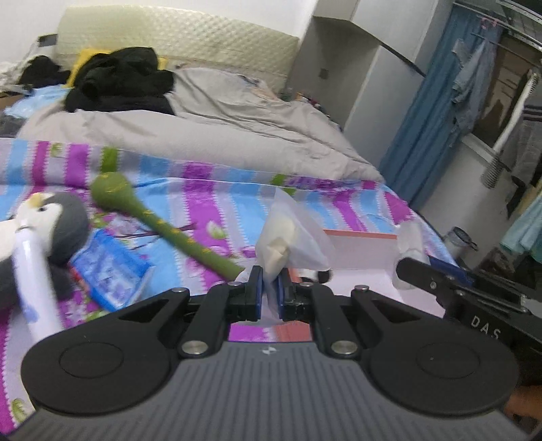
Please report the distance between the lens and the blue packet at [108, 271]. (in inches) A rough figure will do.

The blue packet at [108, 271] sits about 13 inches away.

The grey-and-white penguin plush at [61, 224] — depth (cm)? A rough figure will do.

31 centimetres.

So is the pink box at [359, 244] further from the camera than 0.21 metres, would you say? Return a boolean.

true

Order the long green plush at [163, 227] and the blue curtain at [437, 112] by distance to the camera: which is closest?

The long green plush is closer.

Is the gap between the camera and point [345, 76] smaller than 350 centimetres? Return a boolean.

true

